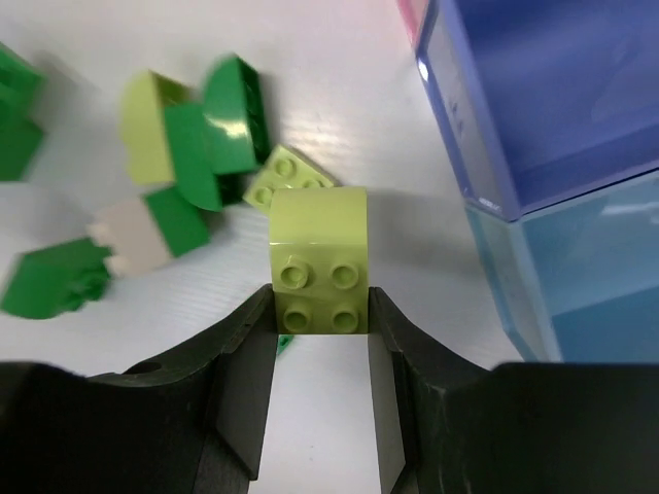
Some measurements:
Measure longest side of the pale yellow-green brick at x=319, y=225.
0.048 meters
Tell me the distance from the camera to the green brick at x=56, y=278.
0.186 meters
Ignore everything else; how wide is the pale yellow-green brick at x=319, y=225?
0.030 meters
